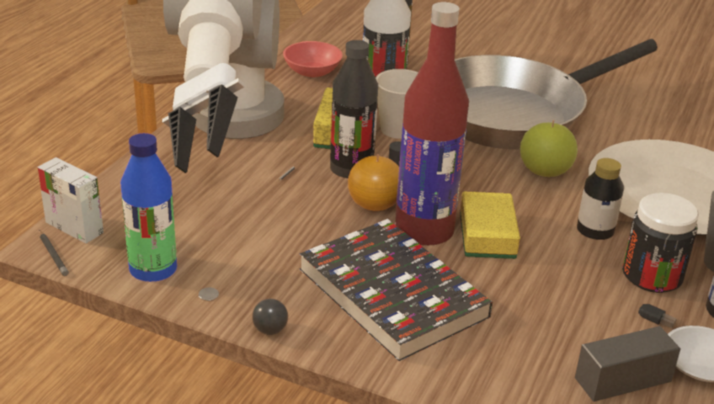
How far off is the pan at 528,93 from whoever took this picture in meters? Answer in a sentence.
The estimated depth of the pan at 528,93 from the camera is 1.64 meters.
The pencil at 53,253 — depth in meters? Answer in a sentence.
The depth of the pencil at 53,253 is 1.24 meters.
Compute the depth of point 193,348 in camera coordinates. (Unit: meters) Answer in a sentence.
Point 193,348 appears at a camera distance of 2.25 meters.
